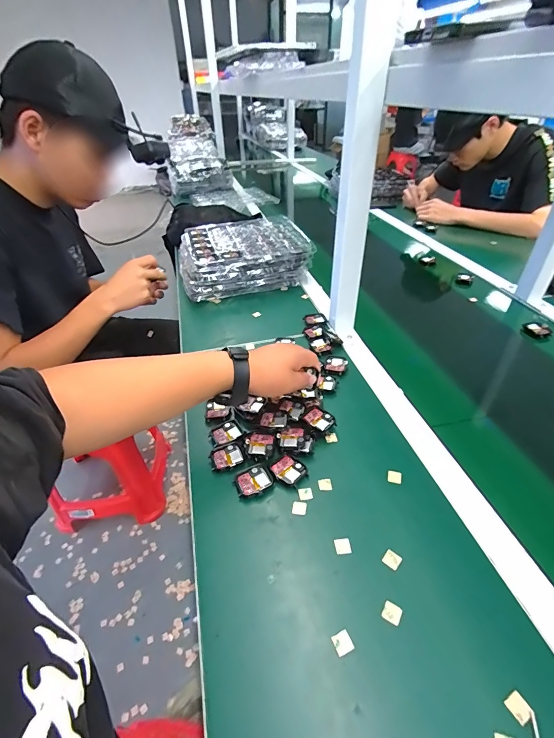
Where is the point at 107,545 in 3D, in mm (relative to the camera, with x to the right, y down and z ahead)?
(-529, 552, 1110)

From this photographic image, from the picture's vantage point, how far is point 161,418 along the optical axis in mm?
422

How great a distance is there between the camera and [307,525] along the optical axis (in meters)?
0.404

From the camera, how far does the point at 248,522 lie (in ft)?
1.349

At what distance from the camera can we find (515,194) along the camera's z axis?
124.7 centimetres

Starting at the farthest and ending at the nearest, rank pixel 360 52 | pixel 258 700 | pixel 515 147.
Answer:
pixel 515 147 > pixel 360 52 > pixel 258 700

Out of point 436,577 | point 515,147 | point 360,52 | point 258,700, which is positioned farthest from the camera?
point 515,147

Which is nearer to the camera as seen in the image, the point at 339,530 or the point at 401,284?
the point at 339,530

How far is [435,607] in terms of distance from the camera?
0.338 m

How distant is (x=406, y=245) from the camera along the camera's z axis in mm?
1420

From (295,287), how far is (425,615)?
70.0 centimetres

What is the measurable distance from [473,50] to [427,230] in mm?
922

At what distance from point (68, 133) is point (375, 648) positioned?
862 millimetres

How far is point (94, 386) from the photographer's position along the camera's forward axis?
0.372 m

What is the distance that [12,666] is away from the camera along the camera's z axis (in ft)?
0.553

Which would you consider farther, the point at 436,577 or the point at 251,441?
the point at 251,441

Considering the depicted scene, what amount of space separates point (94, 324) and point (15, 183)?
11.75 inches

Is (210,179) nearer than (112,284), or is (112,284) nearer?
(112,284)

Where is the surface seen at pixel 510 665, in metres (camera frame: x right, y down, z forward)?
(0.199, 0.252, 0.302)

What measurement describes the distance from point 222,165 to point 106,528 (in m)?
1.535

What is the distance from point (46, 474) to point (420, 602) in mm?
361

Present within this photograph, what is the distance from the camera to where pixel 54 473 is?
0.998 ft

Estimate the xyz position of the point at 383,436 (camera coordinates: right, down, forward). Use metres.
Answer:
(0.150, 0.095, 0.500)
